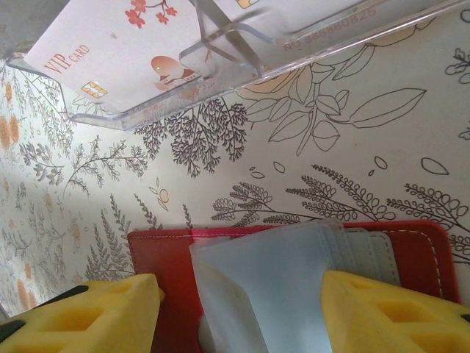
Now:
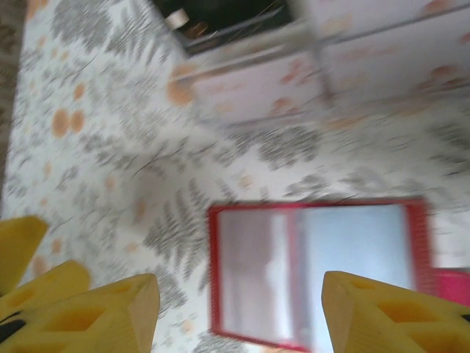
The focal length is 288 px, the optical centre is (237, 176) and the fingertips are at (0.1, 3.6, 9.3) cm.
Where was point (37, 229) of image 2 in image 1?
out of view
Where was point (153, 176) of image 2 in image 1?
[79, 192]
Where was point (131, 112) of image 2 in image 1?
[48, 110]
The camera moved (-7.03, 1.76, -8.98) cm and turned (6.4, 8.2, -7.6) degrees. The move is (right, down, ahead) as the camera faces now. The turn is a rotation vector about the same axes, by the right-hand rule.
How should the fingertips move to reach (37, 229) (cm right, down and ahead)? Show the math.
In image 1: out of view, so can't triangulate
Depth by eye ≈ 21.7 cm
Right of the camera ≈ -15.3 cm
Down from the camera ≈ 4.0 cm
From the fingertips = (right, down, depth) - fingertips = (-15.3, 4.0, 21.7) - (0.1, 3.6, 9.3) = (-15.4, 0.4, 12.4) cm
Is that point where the fingertips would close? no
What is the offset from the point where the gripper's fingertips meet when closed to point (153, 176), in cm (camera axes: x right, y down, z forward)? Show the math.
In image 1: (79, 192)
Lens distortion: small
With the camera's turn undone = (79, 192) rotated by (-6.4, -8.2, 7.6) degrees = (16, 201)
Shift in x = 16 - 153 = -137 px
Pixels from centre = 16 - 237 = -221 px
Depth = (focal length · move right - pixels from centre · move ahead) / shift = (288 · (-7.03) - (-221) · (-8.98)) / (-137) = (-2024.64 - 1984.58) / (-137) = -4009.22 / (-137) = 29.3 cm
Right of the camera = (x - centre x) · depth / focal length = (153 - 237) · 29.3 / 288 = -8.5 cm
Down from the camera = (y - centre y) · depth / focal length = (176 - 176) · 29.3 / 288 = 0.0 cm
From the fingertips = (right, down, depth) - fingertips = (-8.5, 0.0, 29.3) - (0.1, 3.6, 9.3) = (-8.6, -3.6, 20.0) cm
Is that point where the fingertips would close? no
